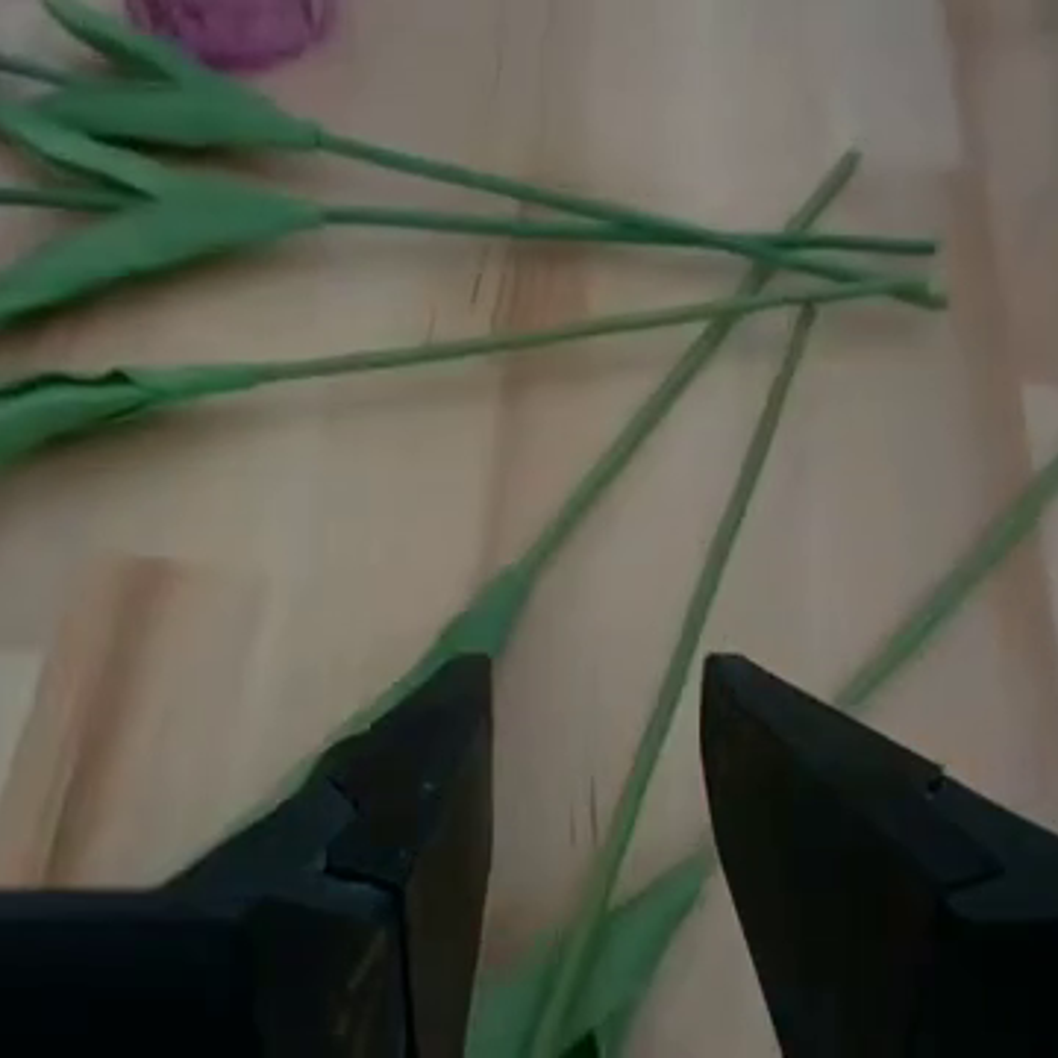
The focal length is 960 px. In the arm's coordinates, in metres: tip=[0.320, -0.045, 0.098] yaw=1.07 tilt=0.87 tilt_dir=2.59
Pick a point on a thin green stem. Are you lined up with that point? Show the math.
Thin green stem: pixel (695, 630)
Where the gripper would land if lowered vertically: (536, 872)
Offset right in the picture: about 0.037 m
Offset up in the picture: about 0.055 m
Picture right, in the arm's axes = (cos(yaw), sin(yaw)) = (cos(1.07), sin(1.07)) = (0.480, 0.877)
Picture up, in the arm's axes = (-sin(yaw), cos(yaw)) = (-0.877, 0.480)
Move = offset right * picture right + offset up * picture up = 0.037 * (0.480, 0.877) + 0.055 * (-0.877, 0.480) = (-0.030, 0.059) m
Target = tip + move = (0.320, -0.045) + (-0.030, 0.059) = (0.290, 0.014) m
Distance to move = sqrt((-0.030)^2 + 0.059^2) = 0.066 m
Lined up (within 0.02 m)? 0.066 >= 0.02, so no
